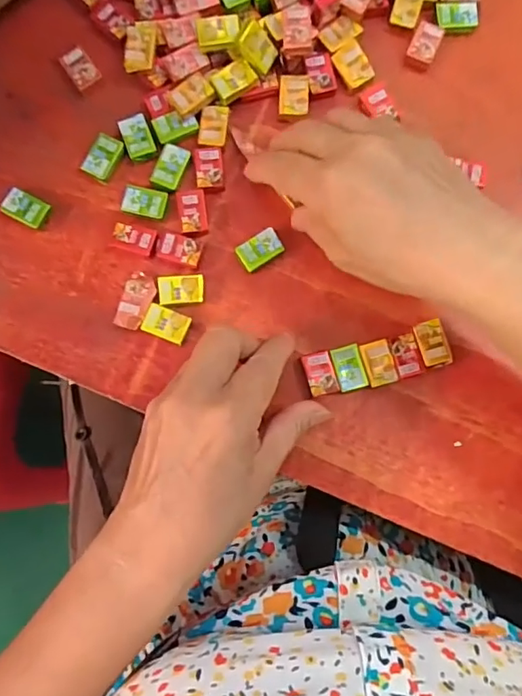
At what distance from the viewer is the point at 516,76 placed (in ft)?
1.057

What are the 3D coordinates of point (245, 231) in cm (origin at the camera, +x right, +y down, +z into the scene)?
(-1.0, -7.1, 31.5)

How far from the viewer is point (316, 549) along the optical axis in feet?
1.026

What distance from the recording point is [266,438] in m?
0.262

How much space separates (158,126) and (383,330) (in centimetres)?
18.3

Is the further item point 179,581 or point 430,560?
point 430,560

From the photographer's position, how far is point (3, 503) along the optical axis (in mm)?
650

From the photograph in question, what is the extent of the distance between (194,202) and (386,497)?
0.207m

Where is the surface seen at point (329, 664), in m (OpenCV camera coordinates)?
(0.028, 0.128, 0.209)

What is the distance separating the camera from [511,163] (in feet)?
1.031

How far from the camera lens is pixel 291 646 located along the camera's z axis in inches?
8.71

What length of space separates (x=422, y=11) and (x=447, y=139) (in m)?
0.082

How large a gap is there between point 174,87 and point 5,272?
0.494ft

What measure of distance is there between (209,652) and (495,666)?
121 mm

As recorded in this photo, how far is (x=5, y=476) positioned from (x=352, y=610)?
0.532 m

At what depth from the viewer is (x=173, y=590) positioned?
23.1cm

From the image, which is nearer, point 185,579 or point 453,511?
point 185,579

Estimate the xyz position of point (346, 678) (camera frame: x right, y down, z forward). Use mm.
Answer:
(34, 131, 203)

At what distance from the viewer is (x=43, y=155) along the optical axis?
0.315 metres

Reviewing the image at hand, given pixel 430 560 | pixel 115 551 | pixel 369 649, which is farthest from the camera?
pixel 430 560

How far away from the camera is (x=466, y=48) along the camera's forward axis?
324 millimetres

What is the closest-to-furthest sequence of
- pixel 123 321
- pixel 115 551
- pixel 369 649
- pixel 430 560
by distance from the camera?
pixel 369 649
pixel 115 551
pixel 123 321
pixel 430 560

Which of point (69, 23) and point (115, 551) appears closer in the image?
point (115, 551)
